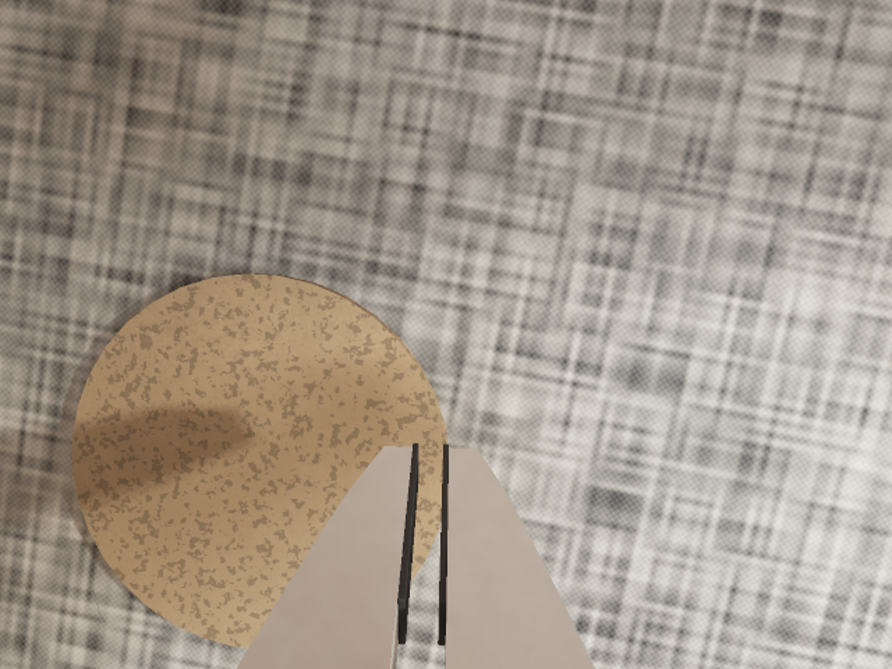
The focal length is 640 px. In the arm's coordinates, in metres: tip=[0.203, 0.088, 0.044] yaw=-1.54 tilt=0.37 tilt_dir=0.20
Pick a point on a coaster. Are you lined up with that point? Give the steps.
Coaster: pixel (243, 442)
Spot straight below the gripper: (446, 413)
Gap right in the picture ≈ -0.045 m
Gap up in the picture ≈ -0.008 m
Picture right, in the arm's axes = (cos(yaw), sin(yaw)) = (cos(-1.54), sin(-1.54)) = (0.031, -1.000)
Picture up, in the arm's axes = (-sin(yaw), cos(yaw)) = (1.000, 0.031)
Move = gap right × picture right + gap up × picture up = -0.045 × (0.031, -1.000) + (-0.008) × (1.000, 0.031) = (-0.009, 0.045) m
Goal = tip + move = (0.203, 0.088) + (-0.009, 0.045) = (0.194, 0.133) m
Distance to move = √((-0.009)² + 0.045²) = 0.046 m
Lined up (within 0.02 m)? 0.046 ≥ 0.02, so no
